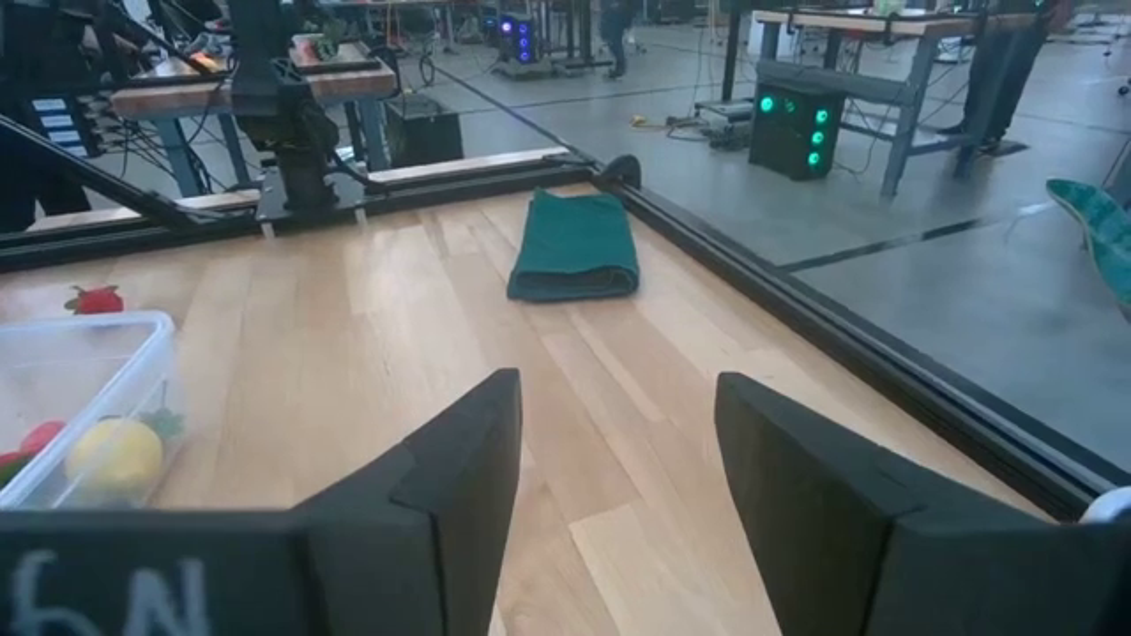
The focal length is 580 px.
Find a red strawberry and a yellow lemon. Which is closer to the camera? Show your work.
Red strawberry: pixel (99, 301), depth ≈ 49.8 cm
Yellow lemon: pixel (115, 451), depth ≈ 29.3 cm
Depths: 29.3 < 49.8
Answer: yellow lemon
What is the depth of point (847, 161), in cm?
329.4
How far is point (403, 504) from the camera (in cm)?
6.1
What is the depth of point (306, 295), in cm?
54.6
